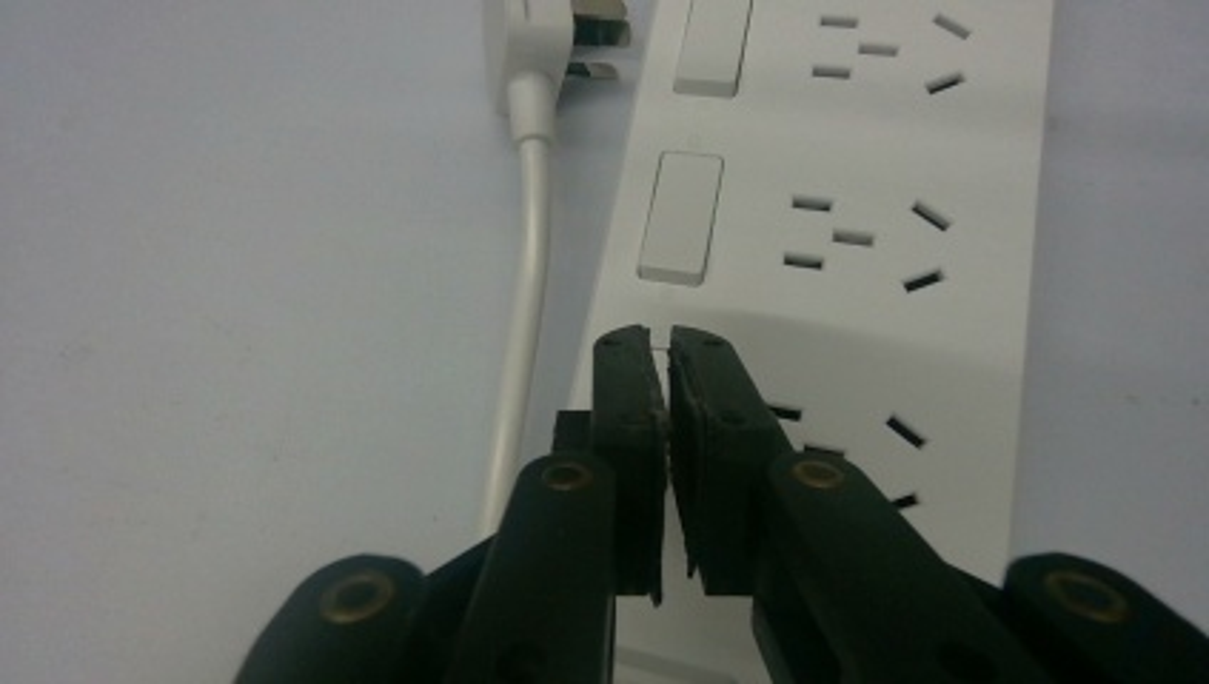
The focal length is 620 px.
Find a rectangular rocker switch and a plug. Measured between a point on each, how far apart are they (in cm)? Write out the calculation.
Rectangular rocker switch: pixel (680, 218), depth: about 13.2 cm
Plug: pixel (551, 35), depth: about 14.3 cm
Offset in the image plane: about 5.3 cm
Depth offset = 14.3 - 13.2 = 1.1 cm
Straight-line distance = sqrt(offset in the image plane^2 + depth offset^2) = sqrt(5.3^2 + 1.1^2) = 5.4 cm
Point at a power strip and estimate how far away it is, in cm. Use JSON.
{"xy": [985, 172], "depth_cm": 12.4}
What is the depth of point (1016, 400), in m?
0.115
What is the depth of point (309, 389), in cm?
16.7
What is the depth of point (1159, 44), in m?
0.148
